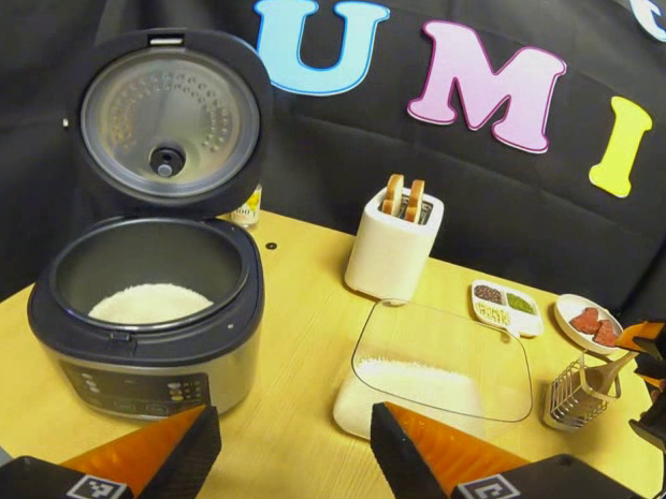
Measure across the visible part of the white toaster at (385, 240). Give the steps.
Physical span ≈ 12.3 cm
Opposite edges: (357, 230), (429, 256)
Span in pixels = √((429 − 357)² + (256 − 230)²) = 77 px
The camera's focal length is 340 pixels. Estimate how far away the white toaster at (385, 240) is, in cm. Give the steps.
Distance = focal length × physical span / span in pixels = 340 × 12.3 / 77 = 54.3 cm
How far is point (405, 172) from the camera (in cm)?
75.7
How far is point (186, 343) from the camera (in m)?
0.243
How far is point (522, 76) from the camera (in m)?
0.551
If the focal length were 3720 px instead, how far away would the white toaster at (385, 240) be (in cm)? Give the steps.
Distance = focal length × physical span / span in pixels = 3720 × 12.3 / 77 = 594.2 cm
